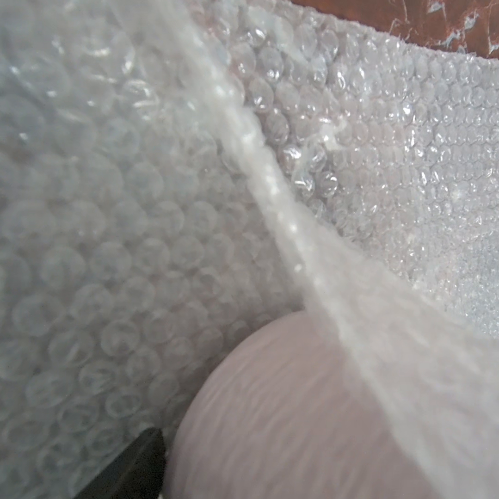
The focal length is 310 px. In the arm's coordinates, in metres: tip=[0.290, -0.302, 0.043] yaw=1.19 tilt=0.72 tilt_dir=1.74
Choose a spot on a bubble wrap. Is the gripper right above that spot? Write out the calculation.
Bubble wrap: at (69, 265)
Spot straight below the gripper: (247, 400)
Error right in the image: about -0.052 m
Error up in the image: about 0.051 m
Image right, in the arm's axes = (cos(yaw), sin(yaw)) = (cos(1.19), sin(1.19)) = (0.372, 0.928)
Image up, in the arm's axes = (-sin(yaw), cos(yaw)) = (-0.928, 0.372)
Move = error right * image right + error up * image up = -0.052 * (0.372, 0.928) + 0.051 * (-0.928, 0.372) = (-0.067, -0.029) m
Target = tip + move = (0.290, -0.302) + (-0.067, -0.029) = (0.223, -0.331) m
Length of the move = sqrt((-0.067)^2 + (-0.029)^2) = 0.073 m
Lined up (within 0.02 m)? 0.073 >= 0.02, so no
